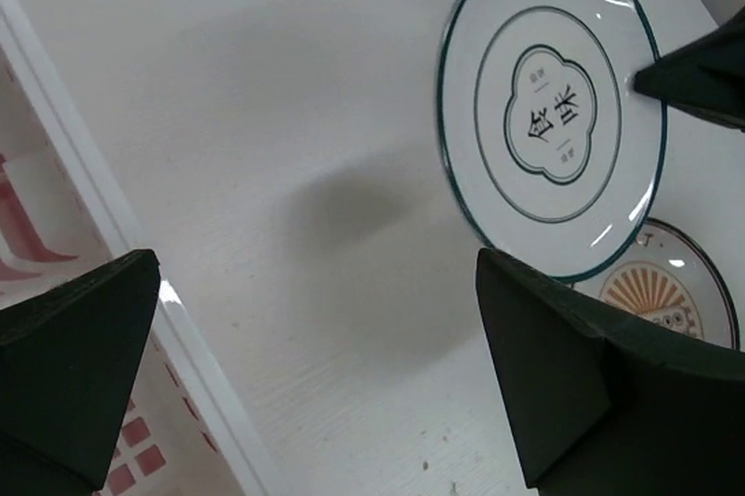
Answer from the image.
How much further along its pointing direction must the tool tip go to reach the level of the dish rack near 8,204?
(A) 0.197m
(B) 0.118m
B
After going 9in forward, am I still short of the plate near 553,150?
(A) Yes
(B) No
B
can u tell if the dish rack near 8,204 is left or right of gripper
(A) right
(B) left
B
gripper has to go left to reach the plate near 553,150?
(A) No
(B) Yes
A
